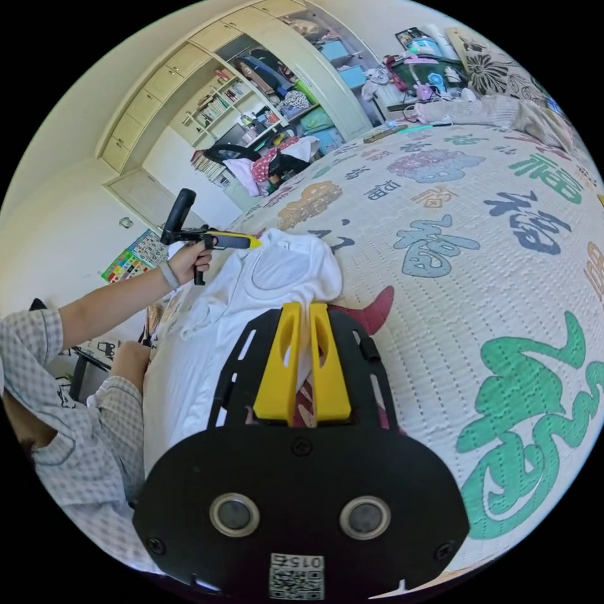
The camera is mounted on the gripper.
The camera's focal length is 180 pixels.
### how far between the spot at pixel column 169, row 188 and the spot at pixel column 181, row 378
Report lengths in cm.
340 cm.

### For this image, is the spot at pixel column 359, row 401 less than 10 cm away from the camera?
Yes.

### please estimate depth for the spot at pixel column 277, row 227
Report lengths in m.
0.40 m.

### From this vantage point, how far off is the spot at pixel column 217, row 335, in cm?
28 cm.

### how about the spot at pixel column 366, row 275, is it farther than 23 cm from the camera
No.

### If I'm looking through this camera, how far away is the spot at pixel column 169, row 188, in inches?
85 in.

